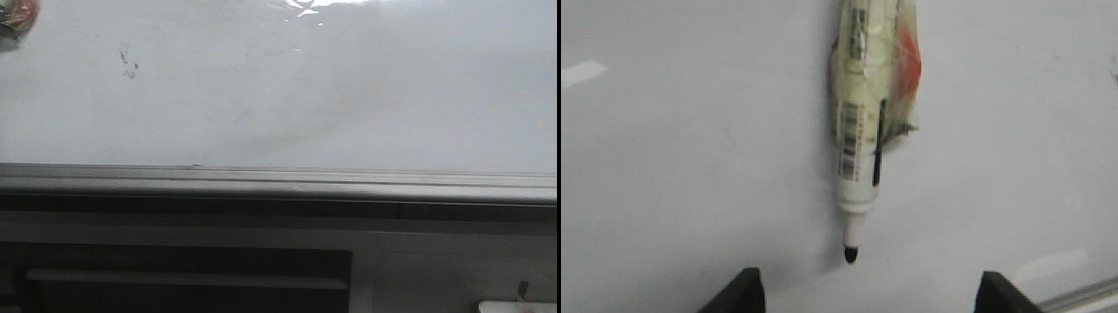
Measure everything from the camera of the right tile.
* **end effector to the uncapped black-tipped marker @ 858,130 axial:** 39 mm.
